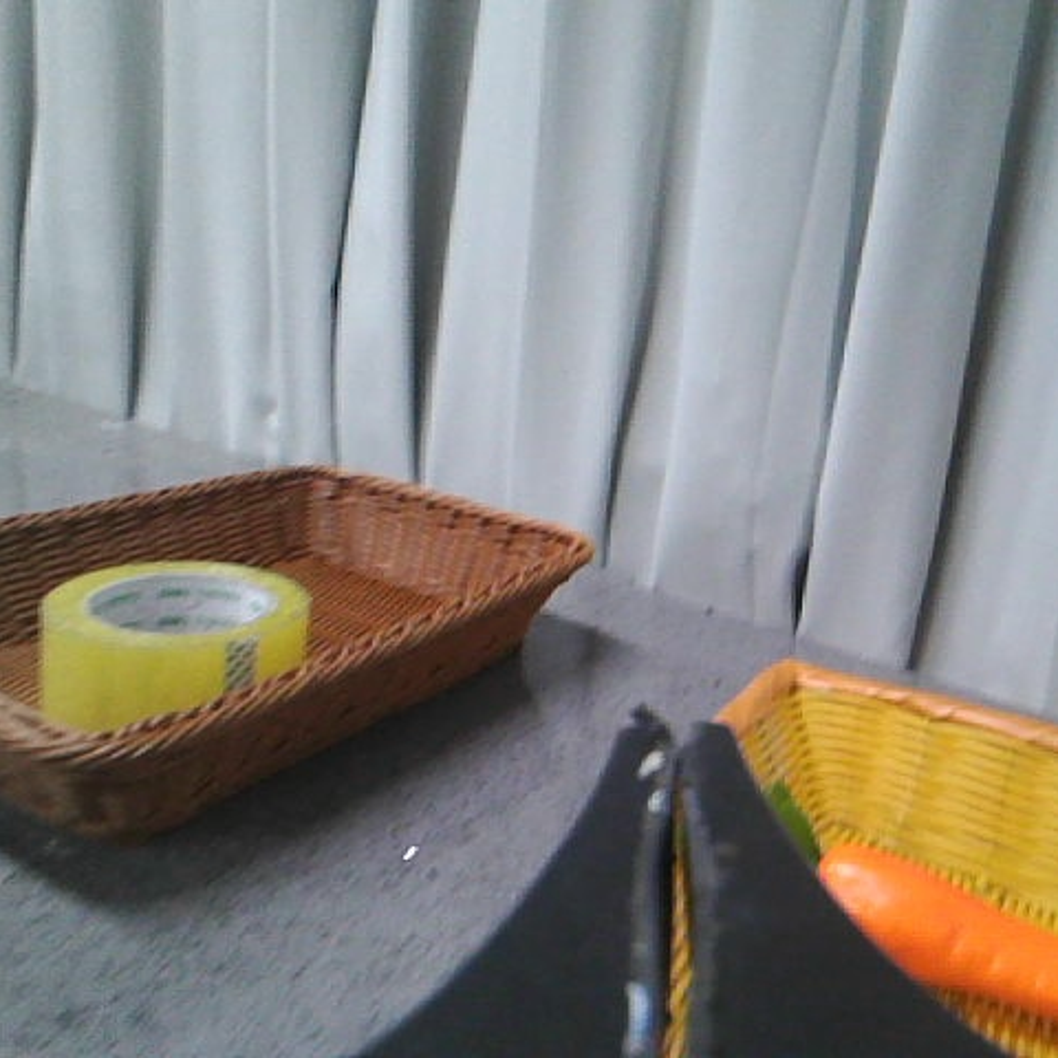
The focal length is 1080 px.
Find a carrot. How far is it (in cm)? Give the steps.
Pixel: (946, 937)
Edges: (997, 999), (1032, 923)
Size in the image = sqrt((1032 - 997)^2 + (999 - 923)^2) = 84 px
Real size ≈ 2.9 cm
Distance from the camera = focal length * real size / size in the image = 1080 * 2.9 / 84 = 37.3 cm
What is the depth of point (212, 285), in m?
0.96
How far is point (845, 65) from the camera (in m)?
0.65
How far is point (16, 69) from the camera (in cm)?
103.2
